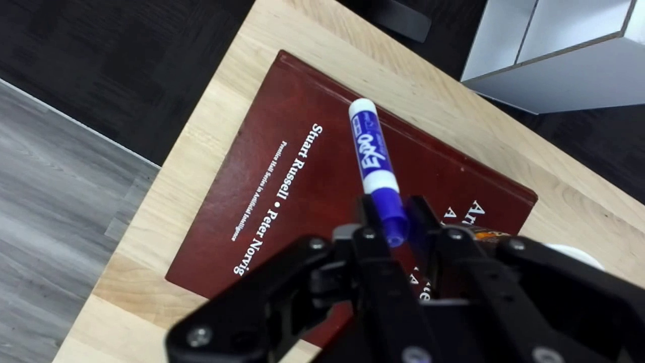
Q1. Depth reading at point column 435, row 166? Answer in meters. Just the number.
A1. 0.295

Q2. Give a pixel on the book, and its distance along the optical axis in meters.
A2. column 302, row 101, 0.280 m

